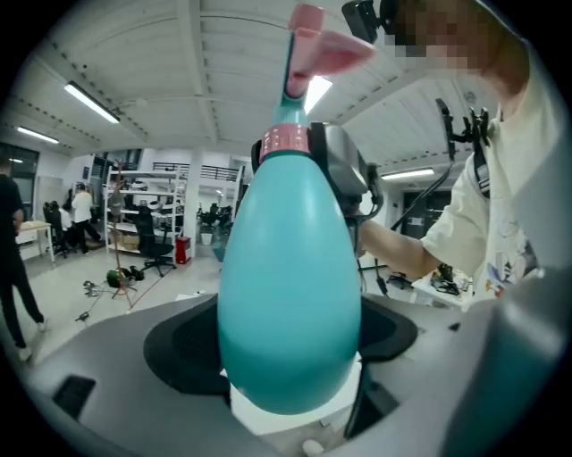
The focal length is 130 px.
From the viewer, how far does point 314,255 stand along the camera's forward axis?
64mm

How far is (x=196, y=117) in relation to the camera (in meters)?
1.954

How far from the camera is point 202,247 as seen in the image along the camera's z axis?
3306 millimetres

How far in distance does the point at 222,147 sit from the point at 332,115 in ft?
8.908

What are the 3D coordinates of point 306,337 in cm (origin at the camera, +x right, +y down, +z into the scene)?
(1.0, 5.2, 5.4)

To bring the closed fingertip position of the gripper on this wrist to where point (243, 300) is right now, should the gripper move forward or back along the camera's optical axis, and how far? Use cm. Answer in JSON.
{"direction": "back", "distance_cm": 4.7}

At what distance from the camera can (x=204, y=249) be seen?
130.47 inches

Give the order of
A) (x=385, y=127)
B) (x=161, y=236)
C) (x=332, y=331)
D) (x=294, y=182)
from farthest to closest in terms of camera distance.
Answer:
(x=161, y=236) → (x=385, y=127) → (x=294, y=182) → (x=332, y=331)

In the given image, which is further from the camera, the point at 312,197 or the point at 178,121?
the point at 178,121

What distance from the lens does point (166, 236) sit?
2.377 meters

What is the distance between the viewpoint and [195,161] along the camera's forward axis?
9.308ft

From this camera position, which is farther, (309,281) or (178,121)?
(178,121)

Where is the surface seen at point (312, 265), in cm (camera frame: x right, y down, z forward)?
(1.3, 1.8, 6.3)

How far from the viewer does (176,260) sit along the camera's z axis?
2486mm

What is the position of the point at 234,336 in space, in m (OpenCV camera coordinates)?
(-0.028, 0.060, 0.062)

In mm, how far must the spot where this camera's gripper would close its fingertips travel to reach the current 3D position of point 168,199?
3728

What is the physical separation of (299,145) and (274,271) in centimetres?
8.5

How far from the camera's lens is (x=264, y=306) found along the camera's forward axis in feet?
0.193

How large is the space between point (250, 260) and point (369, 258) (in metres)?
4.380

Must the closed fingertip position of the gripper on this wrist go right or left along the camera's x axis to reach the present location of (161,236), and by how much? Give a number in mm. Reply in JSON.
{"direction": "left", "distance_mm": 2643}

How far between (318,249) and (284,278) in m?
0.022

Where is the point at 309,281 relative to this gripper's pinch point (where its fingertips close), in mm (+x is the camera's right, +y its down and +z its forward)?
(4, -29, -50)

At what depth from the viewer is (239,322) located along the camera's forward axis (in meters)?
0.061

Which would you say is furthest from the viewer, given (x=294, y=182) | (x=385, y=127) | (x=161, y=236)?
(x=161, y=236)

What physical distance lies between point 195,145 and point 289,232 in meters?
4.150

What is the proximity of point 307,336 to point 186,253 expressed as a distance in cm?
347.7
